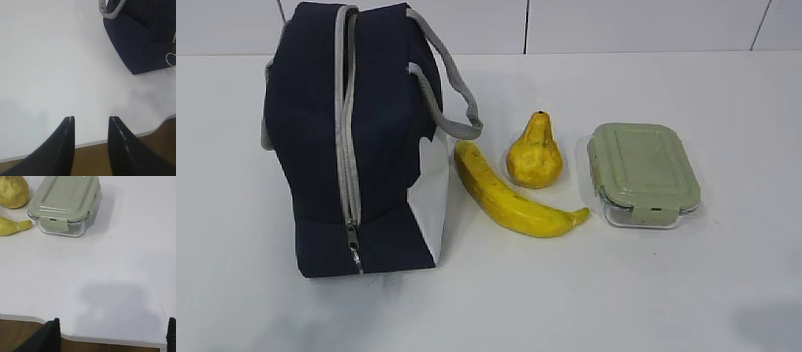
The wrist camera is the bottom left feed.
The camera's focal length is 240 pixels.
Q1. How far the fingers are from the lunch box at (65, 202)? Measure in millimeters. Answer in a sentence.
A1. The lunch box at (65, 202) lies roughly 333 millimeters from the fingertips.

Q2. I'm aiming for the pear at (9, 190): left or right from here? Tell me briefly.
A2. The pear at (9, 190) lies to the gripper's left.

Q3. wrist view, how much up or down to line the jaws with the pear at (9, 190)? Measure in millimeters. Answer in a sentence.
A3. In gripper coordinates, the vertical delta from the gripper's pointing axis to the pear at (9, 190) is 46 millimeters up.

